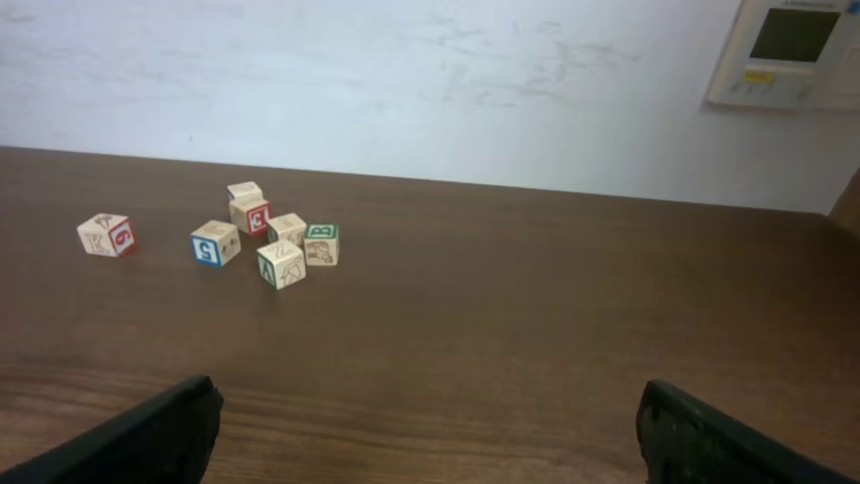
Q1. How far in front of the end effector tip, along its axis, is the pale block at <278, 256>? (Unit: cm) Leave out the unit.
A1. 27.0

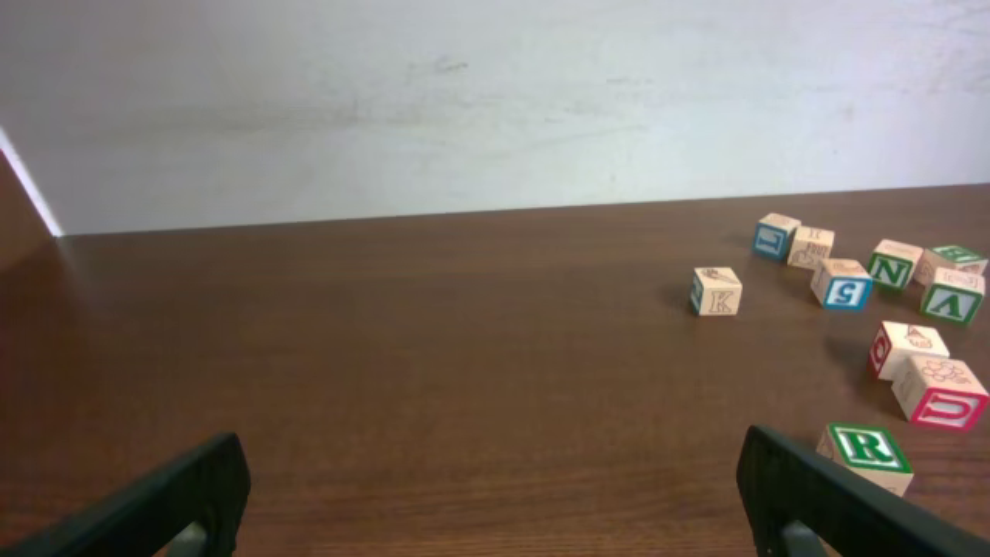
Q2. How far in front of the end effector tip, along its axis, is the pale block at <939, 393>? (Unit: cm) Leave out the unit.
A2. 16.2

